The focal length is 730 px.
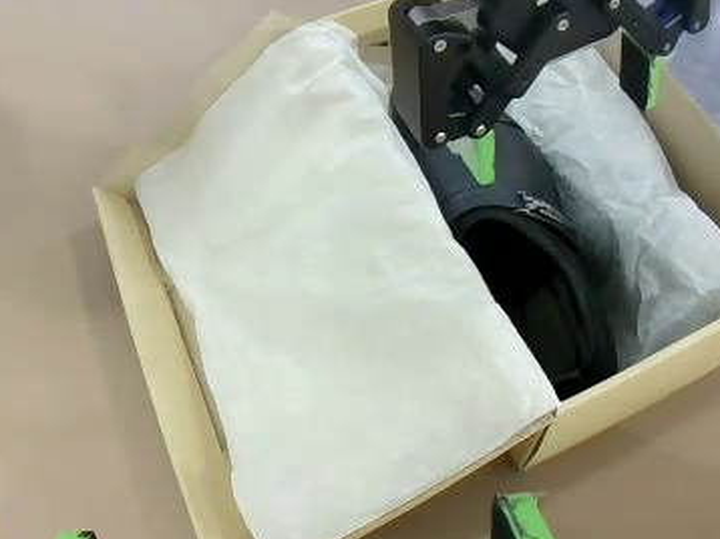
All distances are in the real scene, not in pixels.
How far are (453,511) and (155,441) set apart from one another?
216 millimetres

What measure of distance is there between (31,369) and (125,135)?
0.240 metres

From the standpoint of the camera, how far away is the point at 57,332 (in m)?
0.567

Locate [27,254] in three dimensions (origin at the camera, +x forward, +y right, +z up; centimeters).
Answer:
(61.8, -30.1, 1.5)

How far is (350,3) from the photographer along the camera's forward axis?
2.252 ft

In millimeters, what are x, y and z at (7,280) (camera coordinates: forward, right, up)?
(608, -316, -8)

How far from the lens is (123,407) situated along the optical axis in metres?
0.520

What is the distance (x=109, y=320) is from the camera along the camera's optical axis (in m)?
0.562

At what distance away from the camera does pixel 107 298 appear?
1.876 ft

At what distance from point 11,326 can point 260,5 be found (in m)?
0.402

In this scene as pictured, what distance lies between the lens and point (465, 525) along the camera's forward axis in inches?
17.01

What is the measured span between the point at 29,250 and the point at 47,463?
0.687 feet

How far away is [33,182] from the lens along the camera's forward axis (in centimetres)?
66.3

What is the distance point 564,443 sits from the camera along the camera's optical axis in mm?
435

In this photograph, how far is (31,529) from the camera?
0.484 m

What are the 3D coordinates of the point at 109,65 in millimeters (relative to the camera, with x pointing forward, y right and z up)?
(727, -262, 219)
